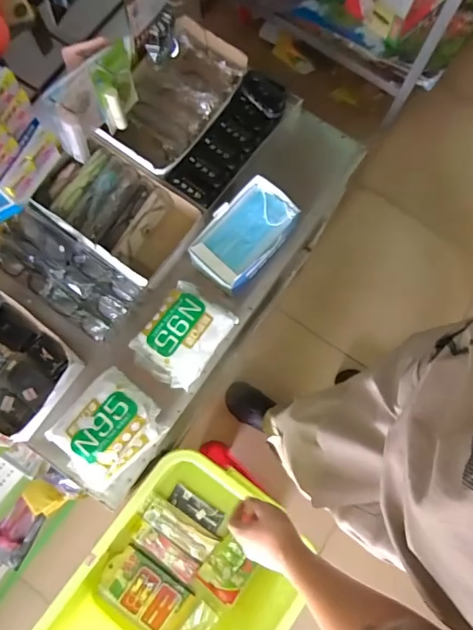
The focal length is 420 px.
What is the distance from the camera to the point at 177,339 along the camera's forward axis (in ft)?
2.189

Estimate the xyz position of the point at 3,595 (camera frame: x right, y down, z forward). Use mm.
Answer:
(-719, 869, 1295)

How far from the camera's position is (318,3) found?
1.627m

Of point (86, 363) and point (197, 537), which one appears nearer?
point (86, 363)

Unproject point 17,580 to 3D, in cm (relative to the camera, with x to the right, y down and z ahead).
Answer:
(-68.5, 83.0, 130.8)

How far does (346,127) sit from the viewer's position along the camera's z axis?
69.44 inches

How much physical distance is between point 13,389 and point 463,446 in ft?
2.238

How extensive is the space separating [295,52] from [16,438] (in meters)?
1.724

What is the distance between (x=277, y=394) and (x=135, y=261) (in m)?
0.867

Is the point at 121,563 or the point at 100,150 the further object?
the point at 121,563

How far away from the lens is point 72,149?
2.079ft

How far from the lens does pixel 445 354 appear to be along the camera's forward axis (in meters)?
0.396

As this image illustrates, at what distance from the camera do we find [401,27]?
149.2cm

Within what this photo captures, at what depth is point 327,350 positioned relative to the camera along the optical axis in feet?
4.963

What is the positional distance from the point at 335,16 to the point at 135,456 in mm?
1763

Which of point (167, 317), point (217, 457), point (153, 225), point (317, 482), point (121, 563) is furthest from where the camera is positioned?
point (217, 457)

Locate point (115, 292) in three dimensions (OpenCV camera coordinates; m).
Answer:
(-0.213, -0.040, 0.734)

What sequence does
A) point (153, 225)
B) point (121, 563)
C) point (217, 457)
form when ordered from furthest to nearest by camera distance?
point (217, 457) → point (121, 563) → point (153, 225)

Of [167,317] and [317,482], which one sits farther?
[167,317]

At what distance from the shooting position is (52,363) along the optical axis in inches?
28.01

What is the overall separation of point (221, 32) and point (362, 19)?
22.63 inches

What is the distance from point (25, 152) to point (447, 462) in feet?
1.920

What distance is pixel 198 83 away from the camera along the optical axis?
2.787 ft
